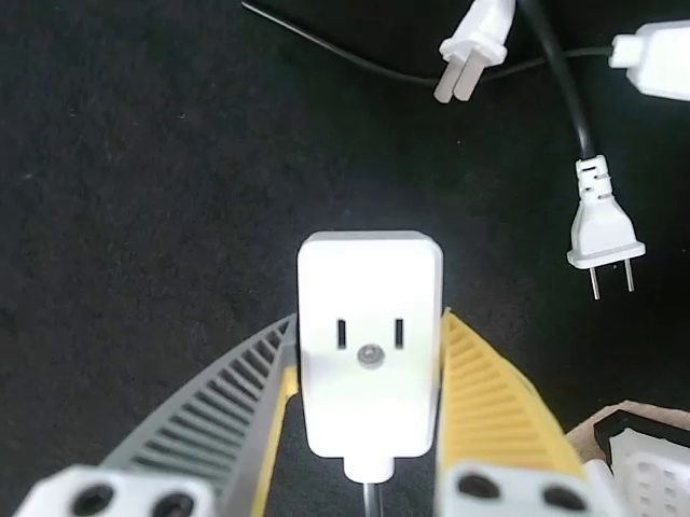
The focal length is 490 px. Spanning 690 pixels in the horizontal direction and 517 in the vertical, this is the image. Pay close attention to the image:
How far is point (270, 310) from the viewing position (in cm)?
21.5

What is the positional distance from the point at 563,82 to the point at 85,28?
173mm

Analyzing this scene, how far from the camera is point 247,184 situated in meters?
0.198

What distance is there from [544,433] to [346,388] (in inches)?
1.91

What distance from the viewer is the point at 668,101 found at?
0.556 ft

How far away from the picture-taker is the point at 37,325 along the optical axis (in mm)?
234

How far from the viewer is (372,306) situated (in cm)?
11.8

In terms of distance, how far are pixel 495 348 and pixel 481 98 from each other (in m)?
0.102

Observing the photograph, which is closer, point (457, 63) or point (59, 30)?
point (457, 63)

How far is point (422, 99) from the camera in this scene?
179 millimetres

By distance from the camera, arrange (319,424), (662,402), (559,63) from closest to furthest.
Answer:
(319,424) → (559,63) → (662,402)

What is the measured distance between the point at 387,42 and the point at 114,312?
16.5cm

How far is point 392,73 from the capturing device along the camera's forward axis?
6.98 inches

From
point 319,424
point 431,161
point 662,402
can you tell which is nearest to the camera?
point 319,424

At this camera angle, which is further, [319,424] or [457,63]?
[457,63]

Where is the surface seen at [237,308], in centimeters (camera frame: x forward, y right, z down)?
(21.7, -4.2, 2.5)

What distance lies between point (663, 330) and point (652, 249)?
35 millimetres

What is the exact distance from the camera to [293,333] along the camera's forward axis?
0.401ft

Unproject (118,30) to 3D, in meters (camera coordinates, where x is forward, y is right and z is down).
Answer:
(0.185, -0.081, -0.083)

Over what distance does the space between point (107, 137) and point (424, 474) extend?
0.206m

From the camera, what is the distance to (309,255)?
0.118 metres

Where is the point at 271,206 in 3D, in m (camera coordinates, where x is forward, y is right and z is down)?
(0.200, -0.025, -0.019)

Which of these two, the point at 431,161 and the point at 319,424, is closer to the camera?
the point at 319,424
